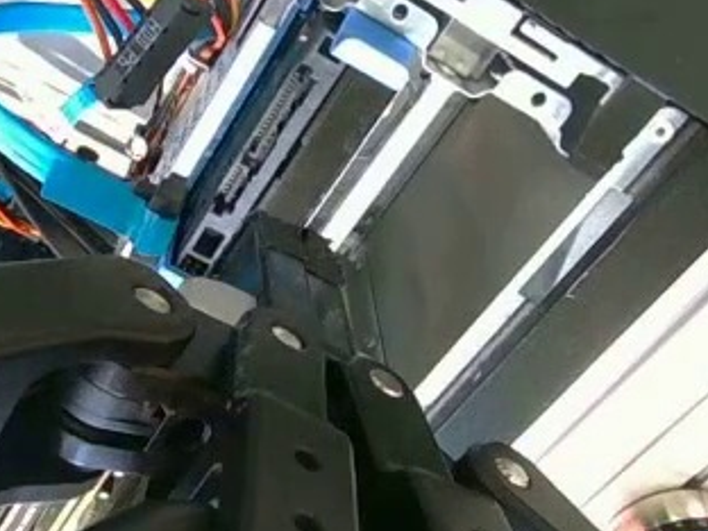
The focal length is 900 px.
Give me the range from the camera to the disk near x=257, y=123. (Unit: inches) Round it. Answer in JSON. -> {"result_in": 8}
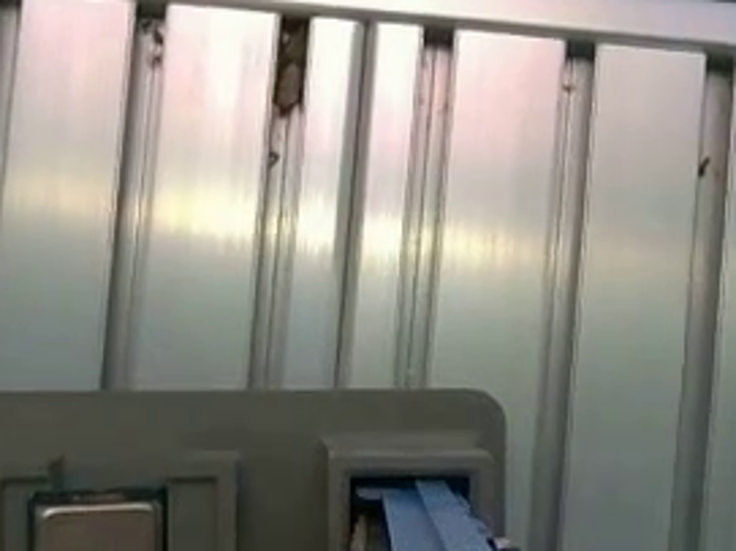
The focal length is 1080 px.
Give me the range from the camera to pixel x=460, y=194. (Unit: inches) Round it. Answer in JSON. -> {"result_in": 12}
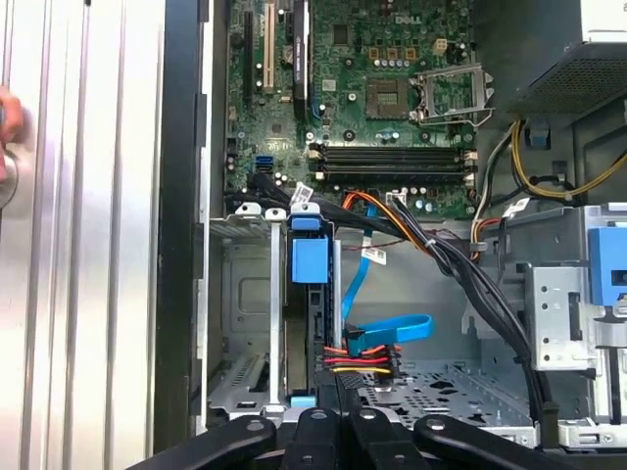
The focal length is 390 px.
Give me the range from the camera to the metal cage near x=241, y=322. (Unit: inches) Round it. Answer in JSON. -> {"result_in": 15}
